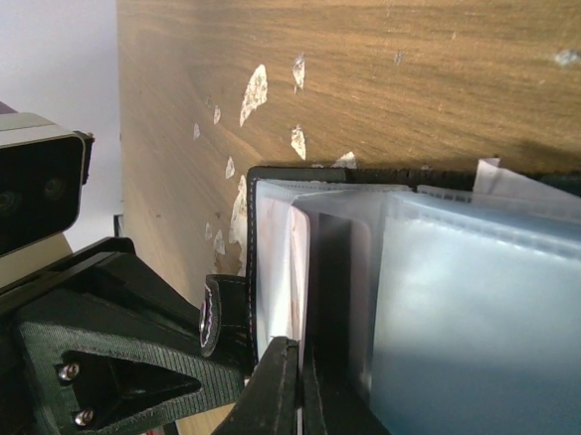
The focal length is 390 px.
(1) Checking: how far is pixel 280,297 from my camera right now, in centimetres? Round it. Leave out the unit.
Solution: 11
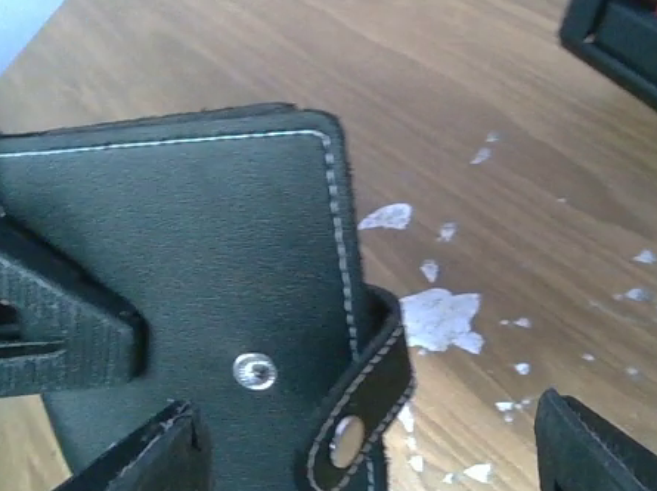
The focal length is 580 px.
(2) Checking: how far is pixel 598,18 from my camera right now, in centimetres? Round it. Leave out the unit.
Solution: 21
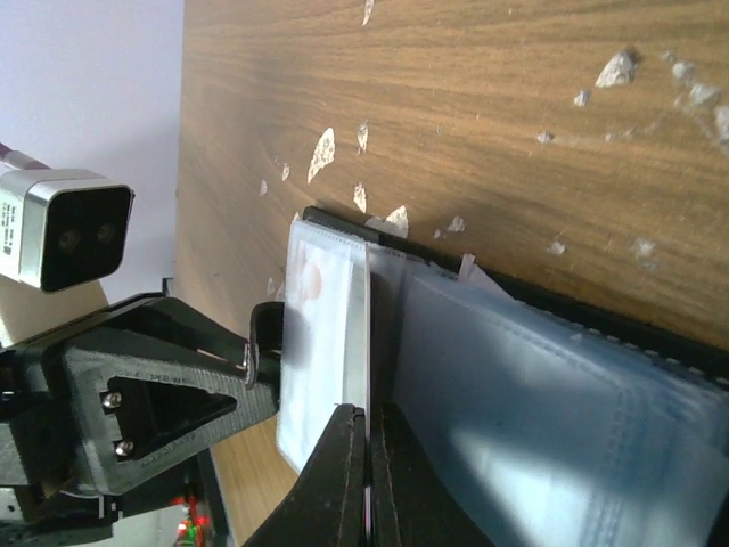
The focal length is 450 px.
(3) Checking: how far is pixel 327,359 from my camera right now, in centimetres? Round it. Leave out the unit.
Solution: 14
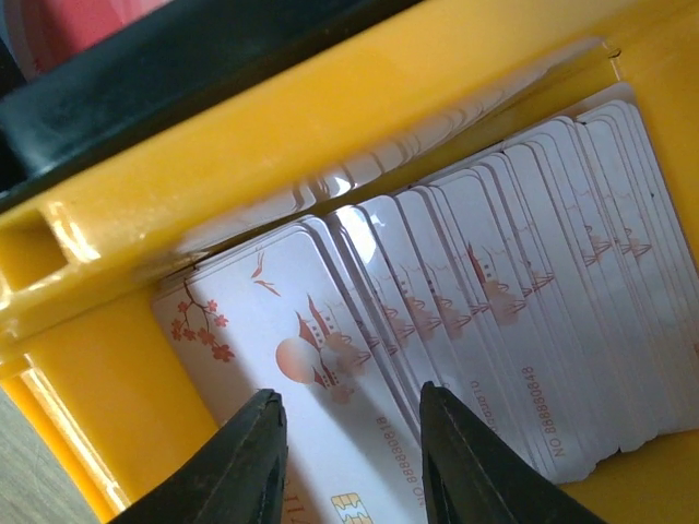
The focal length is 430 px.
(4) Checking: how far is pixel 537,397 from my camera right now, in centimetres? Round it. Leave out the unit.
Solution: 11
